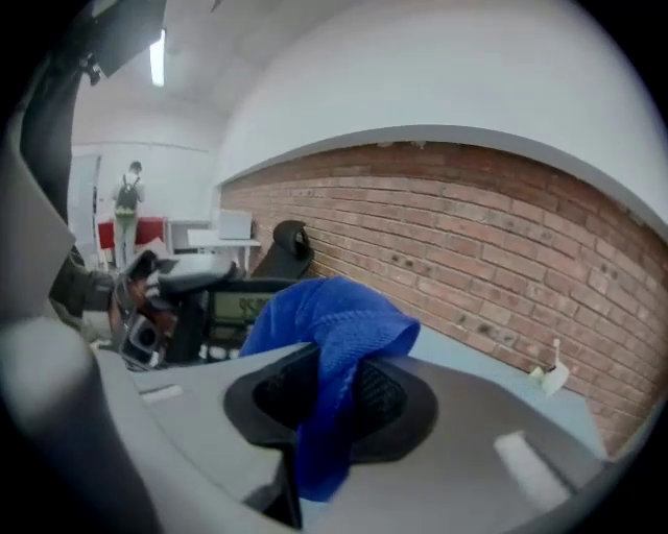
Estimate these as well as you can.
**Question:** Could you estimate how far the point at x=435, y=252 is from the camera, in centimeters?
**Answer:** 50.8

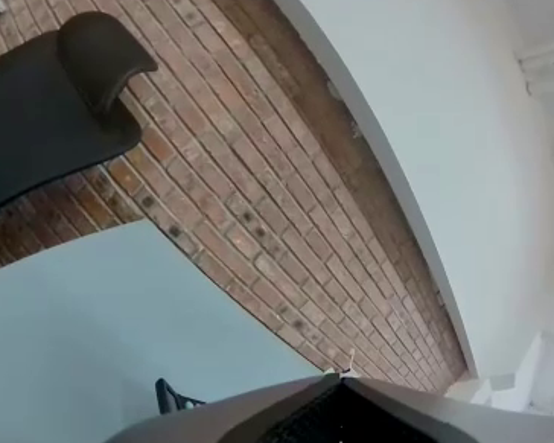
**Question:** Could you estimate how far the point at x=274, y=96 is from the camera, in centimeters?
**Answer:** 69.5

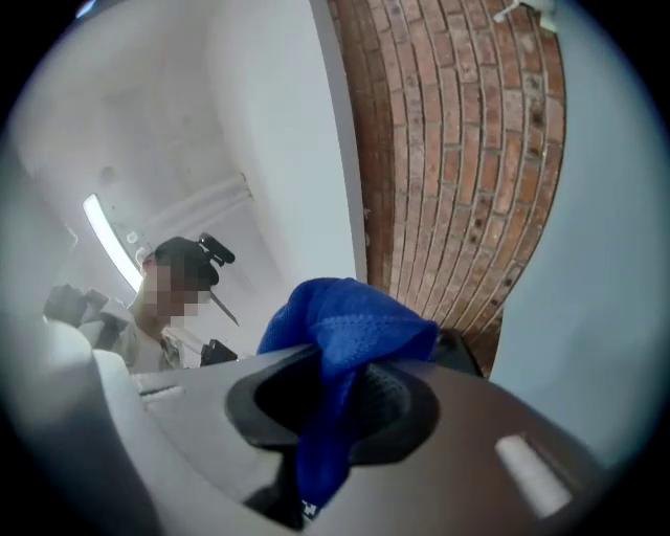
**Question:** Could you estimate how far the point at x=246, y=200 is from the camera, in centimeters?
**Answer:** 144.0

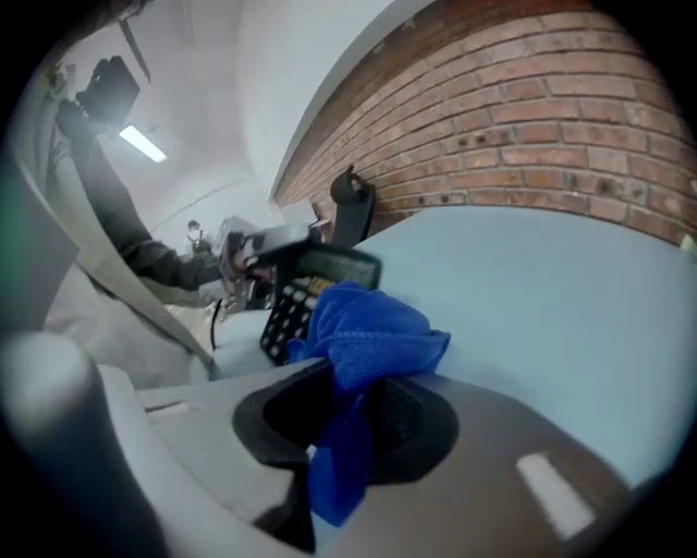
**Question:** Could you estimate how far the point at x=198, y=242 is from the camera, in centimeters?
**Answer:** 199.7

